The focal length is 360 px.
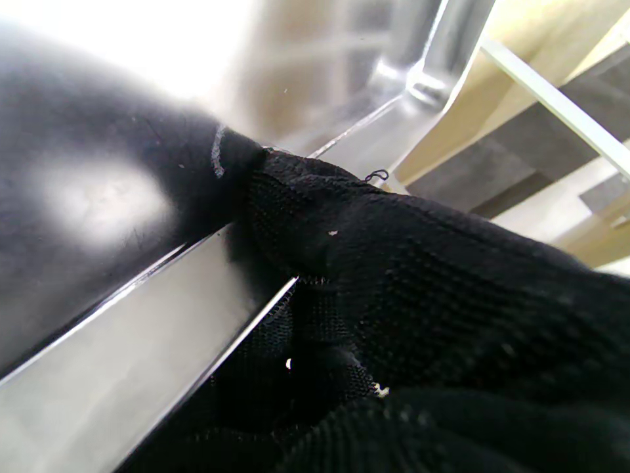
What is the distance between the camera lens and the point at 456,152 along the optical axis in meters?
0.50

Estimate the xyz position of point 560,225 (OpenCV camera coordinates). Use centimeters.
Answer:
(27.8, -1.2, 45.6)

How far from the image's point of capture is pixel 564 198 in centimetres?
46.8

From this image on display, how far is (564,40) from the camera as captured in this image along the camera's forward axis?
404 mm

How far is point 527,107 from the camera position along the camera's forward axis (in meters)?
0.53

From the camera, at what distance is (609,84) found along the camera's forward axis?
1.735 ft

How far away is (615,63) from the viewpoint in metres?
0.54

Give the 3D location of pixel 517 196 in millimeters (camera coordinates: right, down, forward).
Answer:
(244, -48, 478)

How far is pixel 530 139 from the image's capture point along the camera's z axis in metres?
0.51

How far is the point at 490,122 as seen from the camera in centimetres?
48.7

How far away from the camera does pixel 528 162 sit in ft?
1.62

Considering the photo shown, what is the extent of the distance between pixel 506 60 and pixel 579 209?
29.8 cm

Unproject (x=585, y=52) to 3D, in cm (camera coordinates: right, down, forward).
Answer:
(31.9, -22.1, 47.8)
